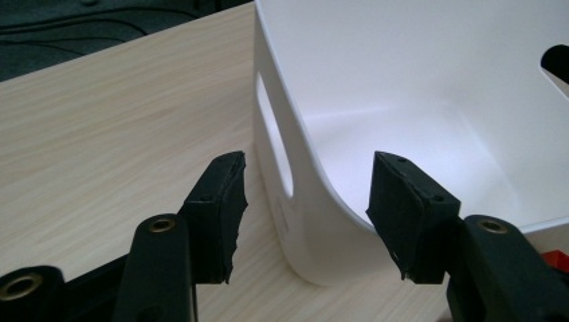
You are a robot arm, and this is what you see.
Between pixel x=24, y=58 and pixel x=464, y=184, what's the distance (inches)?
57.2 in
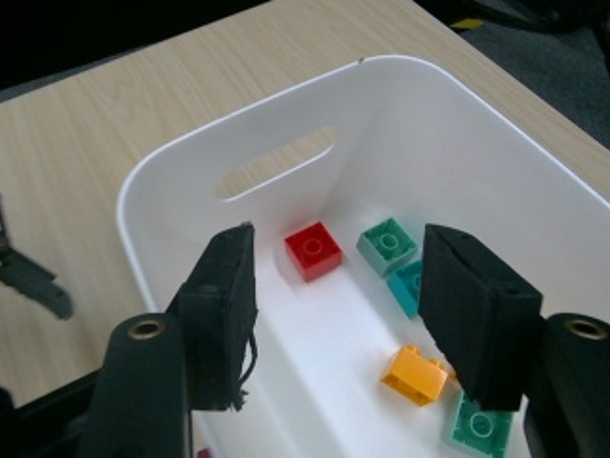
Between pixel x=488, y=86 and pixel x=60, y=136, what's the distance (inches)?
16.8 in
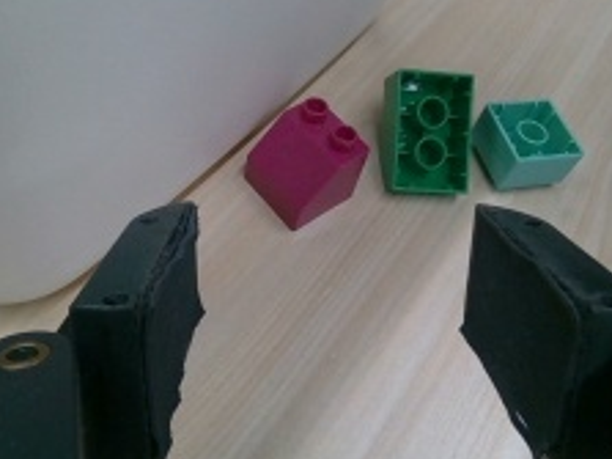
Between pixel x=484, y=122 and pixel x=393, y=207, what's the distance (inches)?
2.2 in
